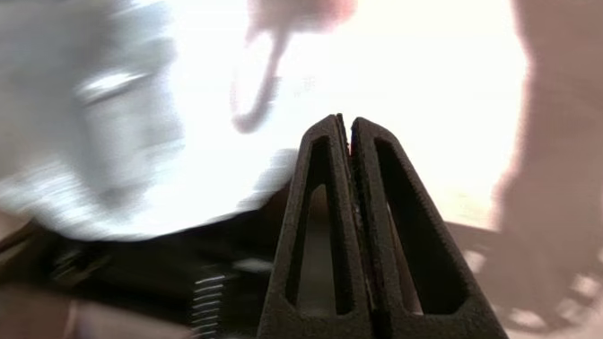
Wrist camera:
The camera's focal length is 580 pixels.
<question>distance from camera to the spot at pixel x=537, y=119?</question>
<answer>0.540 m.</answer>
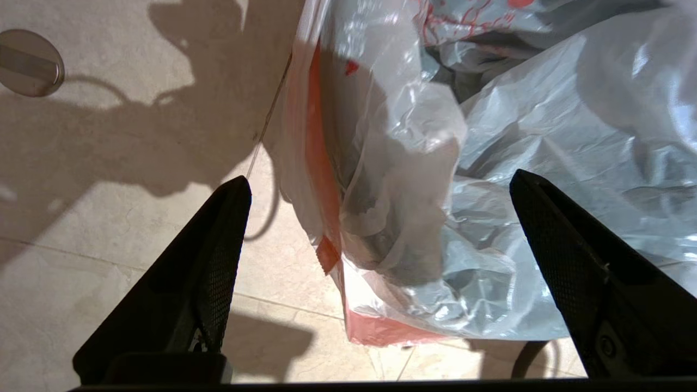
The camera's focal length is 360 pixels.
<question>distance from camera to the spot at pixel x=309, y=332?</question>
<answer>0.493 m.</answer>
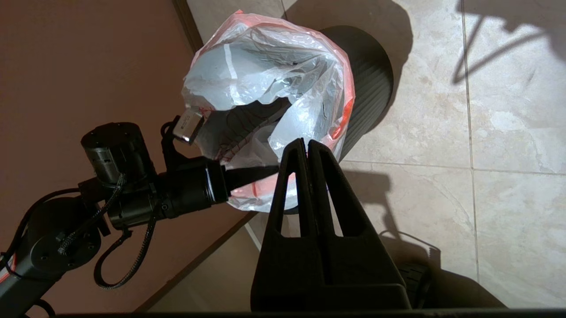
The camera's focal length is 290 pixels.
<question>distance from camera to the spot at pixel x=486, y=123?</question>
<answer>0.447 m.</answer>
